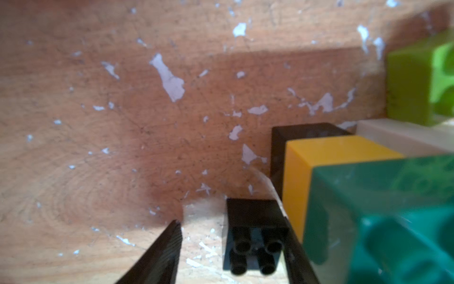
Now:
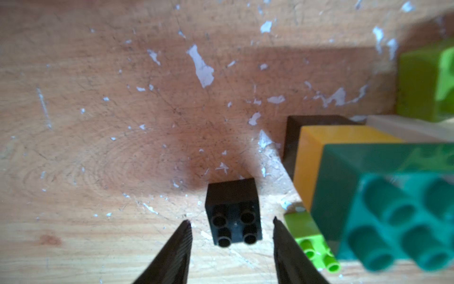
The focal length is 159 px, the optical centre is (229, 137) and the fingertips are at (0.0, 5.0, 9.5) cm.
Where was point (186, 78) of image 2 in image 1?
[152, 92]
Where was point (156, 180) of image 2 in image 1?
[128, 209]
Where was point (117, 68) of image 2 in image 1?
[67, 85]
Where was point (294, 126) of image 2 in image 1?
[280, 140]
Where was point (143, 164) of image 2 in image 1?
[111, 192]
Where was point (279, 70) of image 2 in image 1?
[258, 77]
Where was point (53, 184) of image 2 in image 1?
[4, 225]
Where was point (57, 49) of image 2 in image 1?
out of view
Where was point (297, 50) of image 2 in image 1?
[277, 54]
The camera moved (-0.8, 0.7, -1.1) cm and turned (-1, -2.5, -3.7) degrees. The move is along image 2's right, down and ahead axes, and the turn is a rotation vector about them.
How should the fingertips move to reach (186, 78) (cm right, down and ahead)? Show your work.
Same point in image 1: (152, 92)
Lens distortion: small
With the camera's turn undone = (152, 92) rotated by (1, 2.5, 3.7) degrees = (163, 85)
Disparity in x = 163 − 186 = -23 px
Pixels from centre = 163 − 229 = -66 px
Depth = (focal length × move right − pixels from centre × move ahead) ÷ disparity = (159 × (-0.8) − (-66) × (-1.1)) ÷ (-23) = (-127.2 − 72.6) ÷ (-23) = -199.8 ÷ (-23) = 8.7 cm
Right of the camera ≈ -2.4 cm
Down from the camera ≈ -3.0 cm
Offset = (right, down, depth) − fingertips = (-2.4, -3.0, 8.7) − (0.0, 5.0, 9.5) = (-2.4, -8.0, -0.8) cm
Is that point where the fingertips would close? no
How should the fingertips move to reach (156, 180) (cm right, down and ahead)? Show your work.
Same point in image 1: (128, 209)
Lens distortion: small
With the camera's turn undone = (128, 209) rotated by (1, 2.5, 3.7) degrees = (134, 198)
Disparity in x = 134 − 156 = -22 px
Pixels from centre = 134 − 229 = -95 px
Depth = (focal length × move right − pixels from centre × move ahead) ÷ disparity = (159 × (-0.8) − (-95) × (-1.1)) ÷ (-22) = (-127.2 − 104.5) ÷ (-22) = -231.7 ÷ (-22) = 10.5 cm
Right of the camera ≈ -4.9 cm
Down from the camera ≈ 2.6 cm
Offset = (right, down, depth) − fingertips = (-4.9, 2.6, 10.5) − (0.0, 5.0, 9.5) = (-4.9, -2.4, 1.0) cm
Is that point where the fingertips would close? no
